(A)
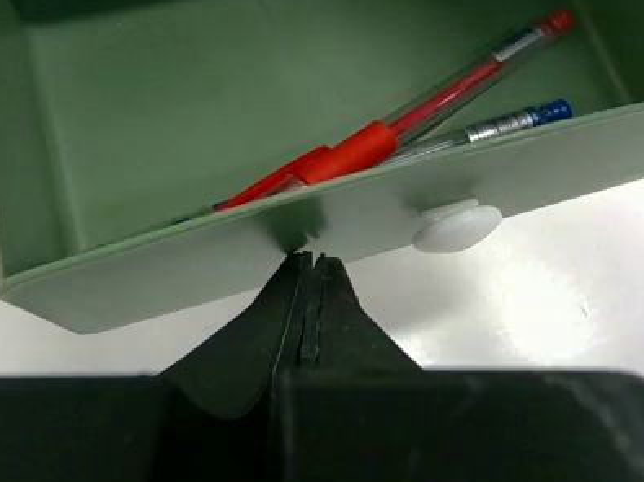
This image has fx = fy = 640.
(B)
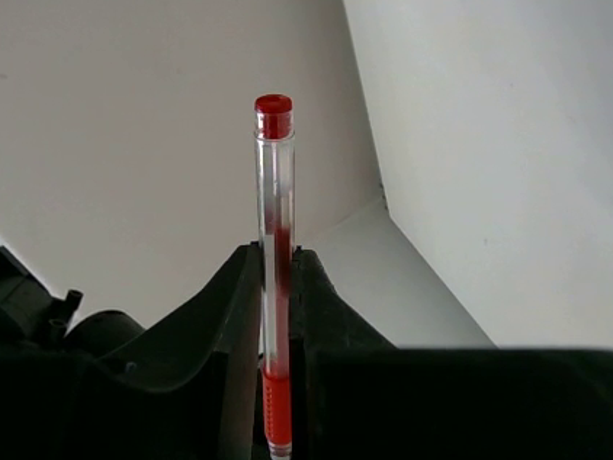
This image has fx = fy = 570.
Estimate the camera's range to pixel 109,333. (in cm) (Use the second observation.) About 33.2 cm from the camera.
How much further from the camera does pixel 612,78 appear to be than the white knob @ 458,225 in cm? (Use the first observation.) 3.7 cm, approximately.
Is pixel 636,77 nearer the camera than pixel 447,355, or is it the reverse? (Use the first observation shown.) Pixel 636,77, I think.
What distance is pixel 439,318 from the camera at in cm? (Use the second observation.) The depth is 91.5 cm.
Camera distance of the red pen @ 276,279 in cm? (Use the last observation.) It's 14.2 cm away.
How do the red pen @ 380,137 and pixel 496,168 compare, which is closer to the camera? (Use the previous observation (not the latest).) I'd say pixel 496,168.
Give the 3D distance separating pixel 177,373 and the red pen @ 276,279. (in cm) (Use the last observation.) Somewhere around 7.1 cm.
